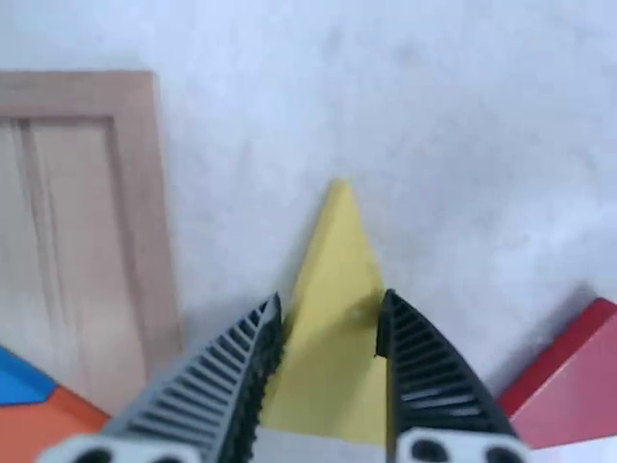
camera depth of the yellow triangle at column 333, row 319	118 mm.
3D dist the surface at column 64, row 308 to the yellow triangle at column 333, row 319	72 mm.
estimated depth of the surface at column 101, row 232	113 mm.
the surface at column 502, row 78–the surface at column 101, row 232 distance	110 mm.
camera-to-surface at column 64, row 308 distance	117 mm.
distance from camera to the surface at column 229, row 276	119 mm.
the surface at column 322, row 416 depth (from camera)	130 mm.
camera depth of the surface at column 34, row 399	115 mm.
